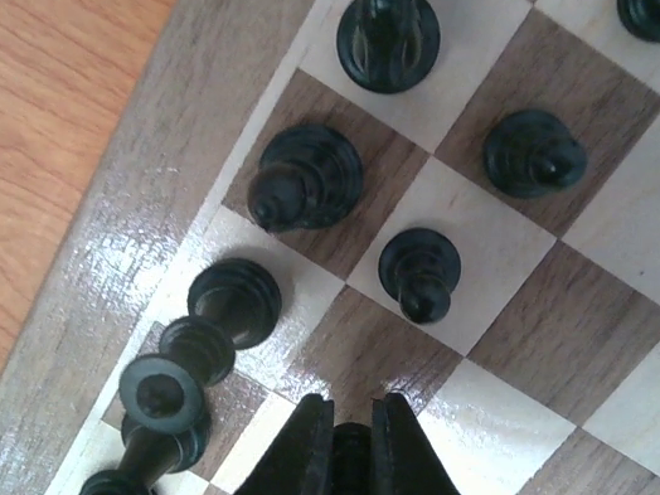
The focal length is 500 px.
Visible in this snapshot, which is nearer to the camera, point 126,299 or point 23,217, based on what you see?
point 126,299

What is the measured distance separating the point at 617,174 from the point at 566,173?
0.094 feet

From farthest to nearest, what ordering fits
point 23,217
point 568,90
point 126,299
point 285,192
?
point 23,217
point 126,299
point 568,90
point 285,192

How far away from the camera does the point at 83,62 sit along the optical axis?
0.120 metres

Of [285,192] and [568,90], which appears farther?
[568,90]

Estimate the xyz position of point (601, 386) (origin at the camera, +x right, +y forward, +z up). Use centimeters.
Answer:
(5.7, 10.0, -2.9)

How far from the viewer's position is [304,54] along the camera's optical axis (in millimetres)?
90

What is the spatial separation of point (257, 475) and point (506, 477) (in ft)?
0.231

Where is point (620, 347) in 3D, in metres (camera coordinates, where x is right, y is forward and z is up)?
(0.059, 0.097, -0.020)

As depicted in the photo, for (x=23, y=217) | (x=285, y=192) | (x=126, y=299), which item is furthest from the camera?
(x=23, y=217)

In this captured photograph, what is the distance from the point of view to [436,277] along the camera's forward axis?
0.078 metres

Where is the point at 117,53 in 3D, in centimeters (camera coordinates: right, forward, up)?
(-5.0, 11.8, 4.6)

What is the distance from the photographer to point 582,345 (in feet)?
0.322

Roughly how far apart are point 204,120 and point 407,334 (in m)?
0.059

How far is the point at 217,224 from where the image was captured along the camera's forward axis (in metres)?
0.101

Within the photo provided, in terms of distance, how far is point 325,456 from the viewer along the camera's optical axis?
3.02 inches

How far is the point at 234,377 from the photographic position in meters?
0.110

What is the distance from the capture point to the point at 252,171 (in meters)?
0.097

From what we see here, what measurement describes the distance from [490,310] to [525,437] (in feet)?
0.102

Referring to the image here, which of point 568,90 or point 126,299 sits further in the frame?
point 126,299

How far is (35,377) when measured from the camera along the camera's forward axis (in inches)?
4.57

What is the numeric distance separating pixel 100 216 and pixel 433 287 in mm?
70

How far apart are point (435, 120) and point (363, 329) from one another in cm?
4.4
